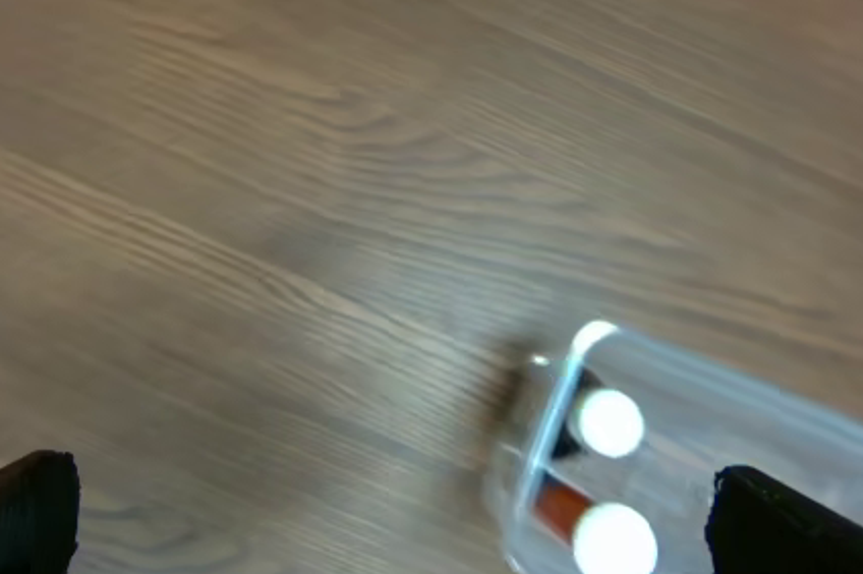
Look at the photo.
In gripper-forward terms, how far away is the white cap @ (617, 550) from the tips? Answer in inches.
4.8 inches.

Relative to where the hand is now, is the white cap @ (617, 550) left or right?
Right.

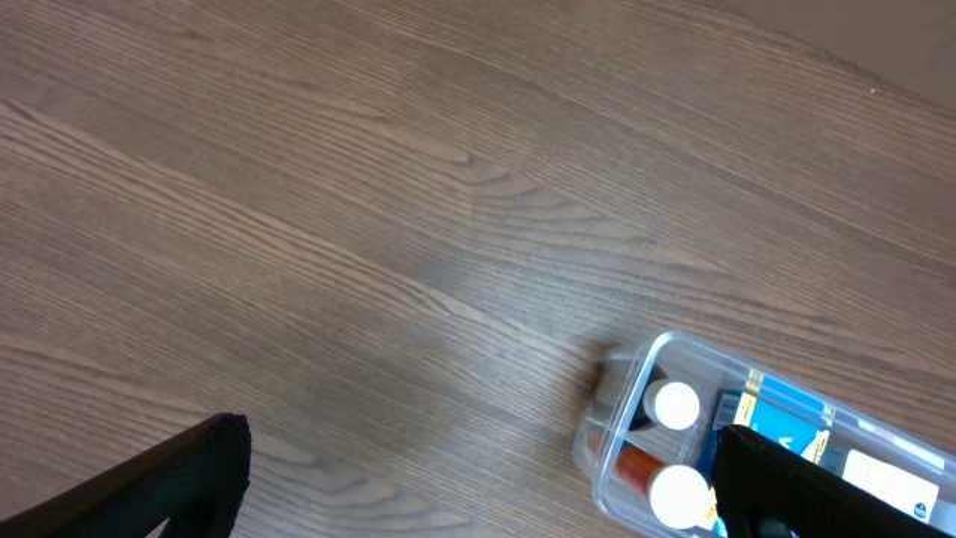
In gripper-forward terms, how far away is the white cap @ (672, 402) from the tips? Answer in inches.
6.6 inches.

Relative to where the hand is now, is the white cap @ (672, 402) left or right?
Right.

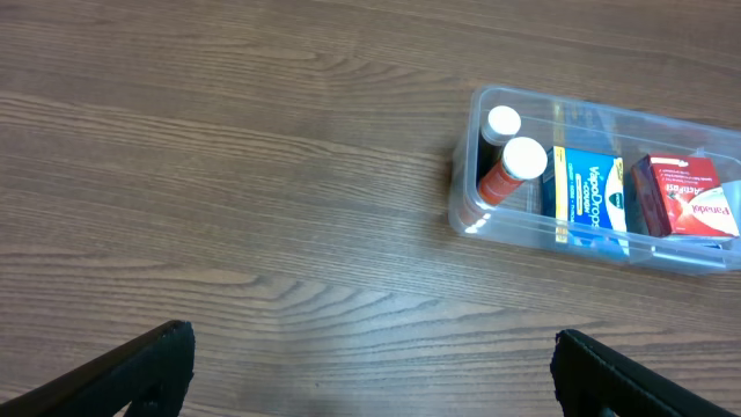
In gripper-forward terms, how far away is the white cap @ (523, 154) from the tips? Answer in inches.
8.2 inches.

Relative to where the hand is now, is the white cap @ (523, 154) left or right?
Right.

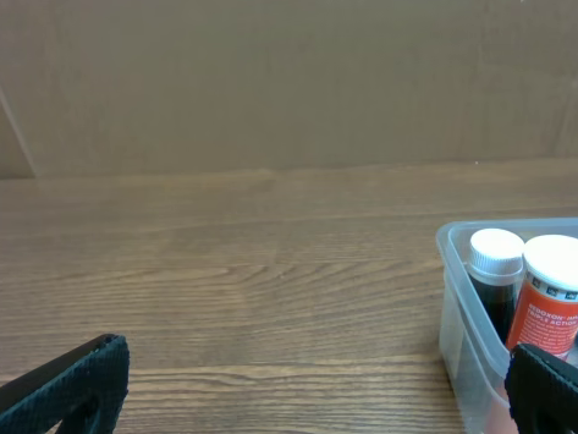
In gripper-forward terms, how far away is the white cap @ (495, 245) from the tips? Answer in inches.
4.9 inches.

Relative to where the hand is now, is the white cap @ (495, 245) left or right?
Right.

